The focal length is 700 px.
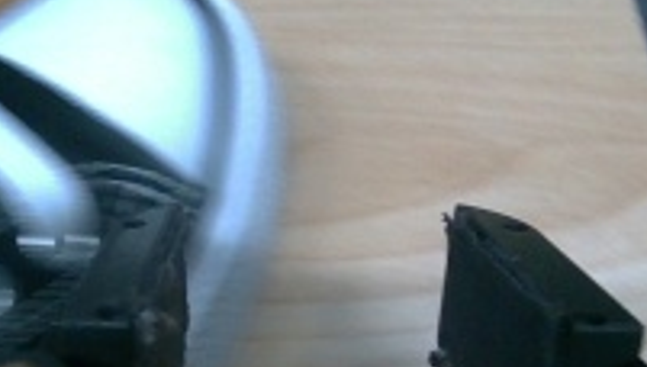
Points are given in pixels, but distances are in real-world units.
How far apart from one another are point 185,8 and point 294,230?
5.7cm

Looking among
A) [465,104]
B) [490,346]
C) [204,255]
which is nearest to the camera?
[490,346]

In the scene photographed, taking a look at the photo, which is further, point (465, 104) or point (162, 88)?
point (465, 104)

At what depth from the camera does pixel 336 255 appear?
165 millimetres

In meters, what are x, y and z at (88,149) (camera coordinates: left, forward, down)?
(0.044, 0.128, -0.006)

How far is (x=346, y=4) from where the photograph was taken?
0.22 meters

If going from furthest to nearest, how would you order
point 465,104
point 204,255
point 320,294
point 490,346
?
point 465,104, point 320,294, point 204,255, point 490,346

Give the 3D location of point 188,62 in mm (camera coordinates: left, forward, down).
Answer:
(29, 146, -25)

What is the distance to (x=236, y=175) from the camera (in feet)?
0.46

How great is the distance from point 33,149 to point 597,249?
12.6 centimetres

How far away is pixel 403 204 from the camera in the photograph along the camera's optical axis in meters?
0.17

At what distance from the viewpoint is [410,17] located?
21.3 centimetres

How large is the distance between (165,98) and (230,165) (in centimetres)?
1.9

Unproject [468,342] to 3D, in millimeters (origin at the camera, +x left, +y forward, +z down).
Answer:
(-19, 96, 22)

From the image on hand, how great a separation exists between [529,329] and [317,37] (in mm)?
142

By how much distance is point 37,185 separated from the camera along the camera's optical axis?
0.383ft

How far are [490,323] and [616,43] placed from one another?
0.475ft

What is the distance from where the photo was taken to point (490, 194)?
177mm

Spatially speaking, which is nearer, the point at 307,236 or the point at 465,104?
the point at 307,236

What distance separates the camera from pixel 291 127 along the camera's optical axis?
18.7 cm

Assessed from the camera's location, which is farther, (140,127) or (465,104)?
(465,104)

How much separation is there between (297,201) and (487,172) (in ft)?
0.16

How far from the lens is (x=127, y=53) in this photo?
0.14 m
